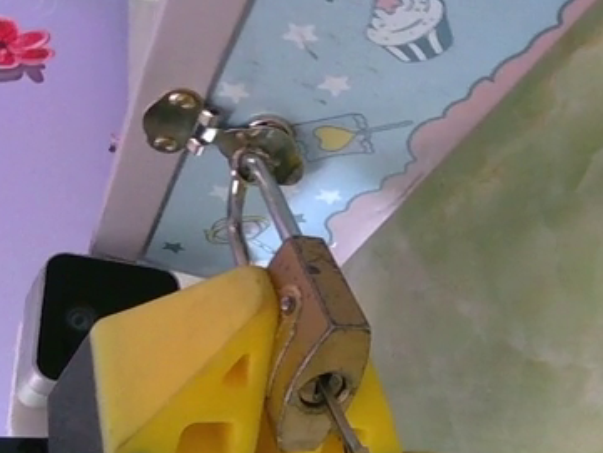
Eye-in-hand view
the padlock seen at (319, 341) to point (214, 241) straight line - 4 inches
camera proximity point (263, 144) vs the padlock seen at (319, 341) - The padlock seen at (319, 341)
front-most of point (532, 330), point (500, 2) - Point (500, 2)
dist point (443, 440) to point (323, 10) - 6 inches
real distance point (532, 330) to point (500, 2) - 4 inches
point (323, 10) or point (214, 241) farther away - Point (214, 241)
farther of point (456, 129) and point (443, 440) - Point (443, 440)
